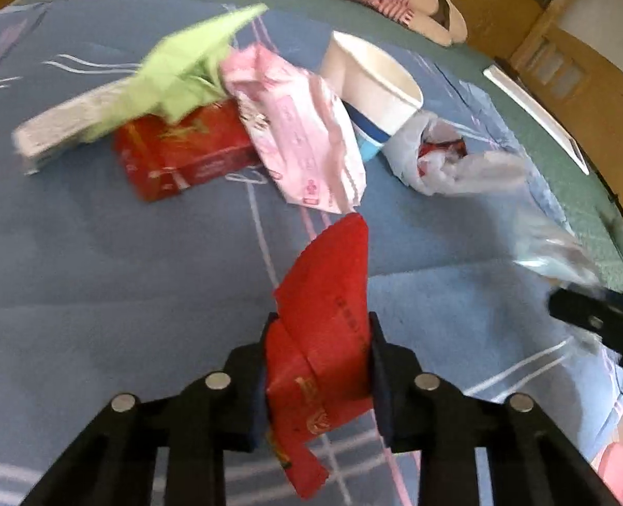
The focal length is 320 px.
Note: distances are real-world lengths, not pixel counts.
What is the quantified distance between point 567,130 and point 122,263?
164.5 cm

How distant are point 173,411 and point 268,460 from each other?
70mm

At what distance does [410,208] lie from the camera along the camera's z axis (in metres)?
0.235

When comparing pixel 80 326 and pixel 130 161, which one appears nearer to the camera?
pixel 80 326

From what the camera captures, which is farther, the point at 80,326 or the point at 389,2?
the point at 389,2

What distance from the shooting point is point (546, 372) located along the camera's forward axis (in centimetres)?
19.6

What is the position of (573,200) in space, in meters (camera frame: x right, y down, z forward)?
(0.533, -0.103, 0.480)

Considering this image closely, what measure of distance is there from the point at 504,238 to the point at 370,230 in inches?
6.39

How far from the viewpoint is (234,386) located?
0.078 metres

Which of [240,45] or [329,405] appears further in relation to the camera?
[240,45]

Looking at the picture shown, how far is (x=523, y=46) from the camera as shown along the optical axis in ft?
3.776

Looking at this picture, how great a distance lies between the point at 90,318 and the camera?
0.116m

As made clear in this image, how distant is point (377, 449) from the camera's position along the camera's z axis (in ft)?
0.426

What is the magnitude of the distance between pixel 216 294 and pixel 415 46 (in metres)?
0.739

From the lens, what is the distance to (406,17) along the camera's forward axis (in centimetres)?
72.6

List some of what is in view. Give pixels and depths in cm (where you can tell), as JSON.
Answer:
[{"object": "crumpled white bag", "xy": [443, 159], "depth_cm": 22.9}, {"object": "crumpled red wrapper", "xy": [328, 314], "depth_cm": 10.2}, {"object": "red box", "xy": [183, 153], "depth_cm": 15.8}, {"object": "blue cloth", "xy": [49, 299]}, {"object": "white paper cup", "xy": [375, 91], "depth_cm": 17.4}, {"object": "pink packet", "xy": [302, 138], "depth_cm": 17.1}]

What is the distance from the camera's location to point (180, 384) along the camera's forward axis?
0.388 feet

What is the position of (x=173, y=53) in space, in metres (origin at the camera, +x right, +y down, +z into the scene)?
(-0.082, -0.115, 0.147)
